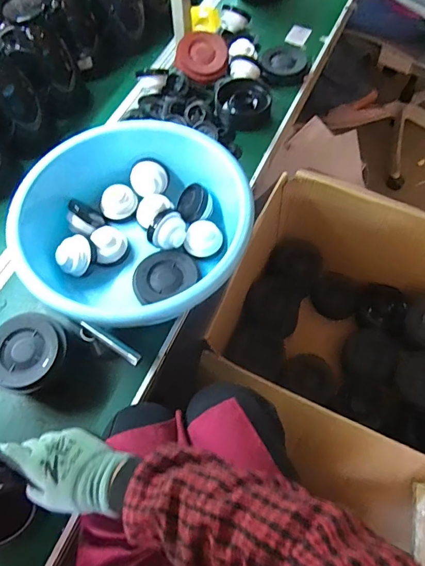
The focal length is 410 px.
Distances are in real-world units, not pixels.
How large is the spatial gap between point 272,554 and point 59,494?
0.25m

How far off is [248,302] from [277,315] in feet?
0.28

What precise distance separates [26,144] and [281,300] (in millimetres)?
662

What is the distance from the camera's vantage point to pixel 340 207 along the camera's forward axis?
918mm

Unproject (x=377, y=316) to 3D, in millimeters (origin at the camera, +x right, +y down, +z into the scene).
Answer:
(442, 91, 1103)

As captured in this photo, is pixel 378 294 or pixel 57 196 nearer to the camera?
pixel 57 196

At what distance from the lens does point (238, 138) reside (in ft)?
2.90

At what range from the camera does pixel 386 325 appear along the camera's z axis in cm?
108.5

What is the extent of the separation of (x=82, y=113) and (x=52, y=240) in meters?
0.36

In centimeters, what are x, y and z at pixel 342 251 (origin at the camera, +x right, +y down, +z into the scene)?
(34.1, -8.2, 107.5)

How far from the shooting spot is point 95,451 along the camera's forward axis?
465 millimetres

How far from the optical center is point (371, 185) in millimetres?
1726

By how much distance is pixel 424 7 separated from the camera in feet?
3.53

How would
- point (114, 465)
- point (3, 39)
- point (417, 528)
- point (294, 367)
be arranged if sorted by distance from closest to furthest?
point (114, 465) → point (417, 528) → point (3, 39) → point (294, 367)

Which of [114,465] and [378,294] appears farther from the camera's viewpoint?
[378,294]

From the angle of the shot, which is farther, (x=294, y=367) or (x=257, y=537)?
(x=294, y=367)

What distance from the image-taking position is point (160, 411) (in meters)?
0.64

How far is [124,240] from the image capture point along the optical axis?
756 mm

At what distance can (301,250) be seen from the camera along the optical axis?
3.239 ft

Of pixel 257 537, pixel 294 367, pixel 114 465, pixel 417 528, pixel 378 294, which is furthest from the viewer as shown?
pixel 378 294

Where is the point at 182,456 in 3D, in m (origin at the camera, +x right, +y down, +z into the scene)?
(-0.030, 0.177, 0.419)

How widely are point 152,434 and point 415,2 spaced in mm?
1241

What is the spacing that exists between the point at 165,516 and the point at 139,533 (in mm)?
41
